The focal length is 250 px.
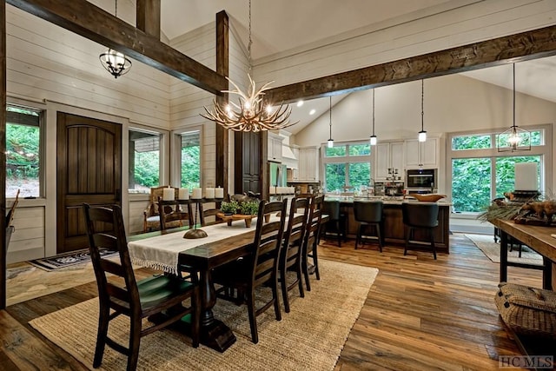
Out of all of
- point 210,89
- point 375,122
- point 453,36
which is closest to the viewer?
point 453,36

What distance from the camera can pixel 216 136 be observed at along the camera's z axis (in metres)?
5.01

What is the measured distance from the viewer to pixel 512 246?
15.5ft

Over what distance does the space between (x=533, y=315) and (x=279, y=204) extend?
1919 mm

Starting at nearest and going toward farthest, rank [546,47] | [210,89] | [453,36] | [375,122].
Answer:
[546,47] < [453,36] < [210,89] < [375,122]

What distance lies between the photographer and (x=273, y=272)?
6.91 ft

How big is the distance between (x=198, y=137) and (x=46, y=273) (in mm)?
3435

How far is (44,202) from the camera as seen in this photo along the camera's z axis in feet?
12.9

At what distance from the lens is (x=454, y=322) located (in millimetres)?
2172

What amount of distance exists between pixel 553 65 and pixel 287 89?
14.5ft

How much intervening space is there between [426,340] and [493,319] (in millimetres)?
801

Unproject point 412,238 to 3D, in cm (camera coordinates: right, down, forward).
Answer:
(251, 99, 472)

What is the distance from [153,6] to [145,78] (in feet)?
7.28

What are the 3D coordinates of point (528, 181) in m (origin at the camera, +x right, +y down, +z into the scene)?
(2.17, -0.04, 2.18)

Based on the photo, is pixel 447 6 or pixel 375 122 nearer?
pixel 447 6

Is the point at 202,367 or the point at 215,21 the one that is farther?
the point at 215,21

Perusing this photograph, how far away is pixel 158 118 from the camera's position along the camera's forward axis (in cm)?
557

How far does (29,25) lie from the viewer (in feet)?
12.3

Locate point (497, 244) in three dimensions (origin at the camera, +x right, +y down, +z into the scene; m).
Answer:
(4.39, 1.18, 5.04)

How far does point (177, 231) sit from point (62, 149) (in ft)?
10.9

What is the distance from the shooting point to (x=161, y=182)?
18.8 ft

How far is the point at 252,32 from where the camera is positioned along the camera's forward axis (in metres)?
4.89

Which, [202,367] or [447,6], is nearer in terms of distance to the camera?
[202,367]
